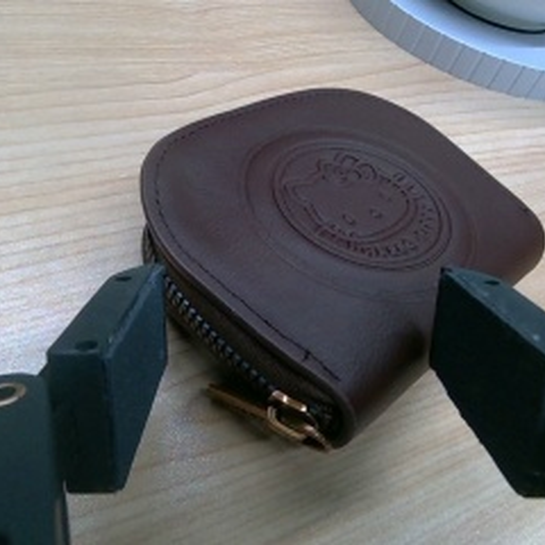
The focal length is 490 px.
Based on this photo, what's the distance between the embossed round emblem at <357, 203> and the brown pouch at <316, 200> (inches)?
0.5 inches
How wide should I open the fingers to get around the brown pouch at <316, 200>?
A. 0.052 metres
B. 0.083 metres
B. 0.083 metres
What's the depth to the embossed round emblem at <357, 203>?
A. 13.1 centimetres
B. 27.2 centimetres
A. 13.1 centimetres
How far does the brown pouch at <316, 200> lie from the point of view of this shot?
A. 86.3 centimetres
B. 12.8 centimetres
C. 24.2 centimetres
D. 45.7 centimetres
B. 12.8 centimetres
